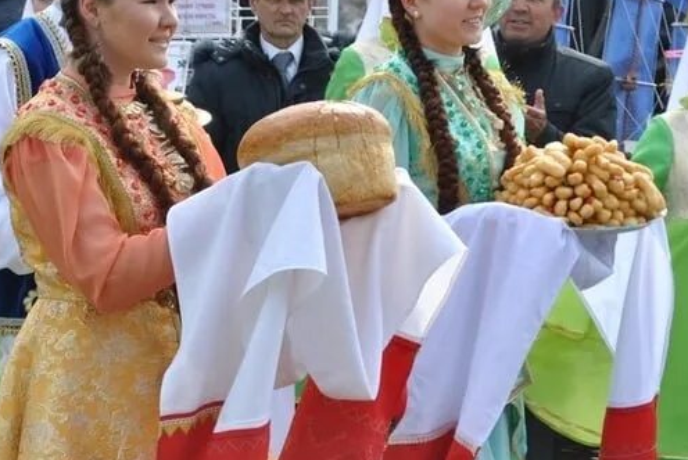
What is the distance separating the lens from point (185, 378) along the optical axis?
12.1ft

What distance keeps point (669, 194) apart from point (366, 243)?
2.07 metres

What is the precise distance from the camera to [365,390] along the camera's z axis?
3.84 m

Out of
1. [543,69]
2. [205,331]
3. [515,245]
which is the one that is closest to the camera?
[205,331]

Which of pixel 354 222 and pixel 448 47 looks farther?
pixel 448 47

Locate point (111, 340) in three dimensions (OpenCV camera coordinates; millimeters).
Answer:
(-442, 210, 3859)

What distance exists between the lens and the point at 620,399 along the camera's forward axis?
15.6 feet

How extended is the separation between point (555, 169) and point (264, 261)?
98 centimetres

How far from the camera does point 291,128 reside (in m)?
3.64

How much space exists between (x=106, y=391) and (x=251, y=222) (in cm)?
47

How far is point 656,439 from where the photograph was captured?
4.93m

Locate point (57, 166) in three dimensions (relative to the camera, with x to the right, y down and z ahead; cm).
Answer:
(-53, -12, 373)

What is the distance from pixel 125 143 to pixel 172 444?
0.58 meters

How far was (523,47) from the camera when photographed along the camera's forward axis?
720 cm

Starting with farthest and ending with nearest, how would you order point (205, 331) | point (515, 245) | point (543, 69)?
point (543, 69) > point (515, 245) > point (205, 331)

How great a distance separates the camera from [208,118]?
4348 mm

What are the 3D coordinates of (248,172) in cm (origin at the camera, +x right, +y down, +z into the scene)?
(-17, -10, 363)

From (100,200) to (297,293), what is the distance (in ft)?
1.32

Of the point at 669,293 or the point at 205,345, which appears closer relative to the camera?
the point at 205,345

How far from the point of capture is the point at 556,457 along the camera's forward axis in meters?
7.50

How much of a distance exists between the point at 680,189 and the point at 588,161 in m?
1.46

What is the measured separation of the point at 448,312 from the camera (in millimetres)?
4480
